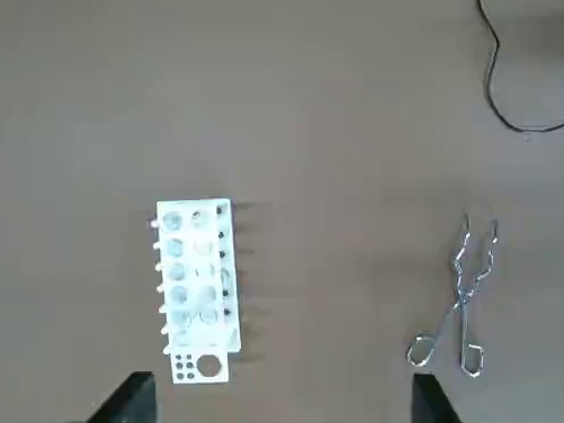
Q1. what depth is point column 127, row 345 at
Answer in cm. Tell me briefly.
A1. About 64.3 centimeters.

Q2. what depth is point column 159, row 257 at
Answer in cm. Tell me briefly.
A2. About 62.5 centimeters.

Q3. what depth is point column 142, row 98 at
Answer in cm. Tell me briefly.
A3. About 60.5 centimeters.

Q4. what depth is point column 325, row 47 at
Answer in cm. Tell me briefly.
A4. About 58.1 centimeters.

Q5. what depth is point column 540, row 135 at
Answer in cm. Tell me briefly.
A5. About 57.0 centimeters.

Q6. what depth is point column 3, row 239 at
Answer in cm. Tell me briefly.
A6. About 63.9 centimeters.

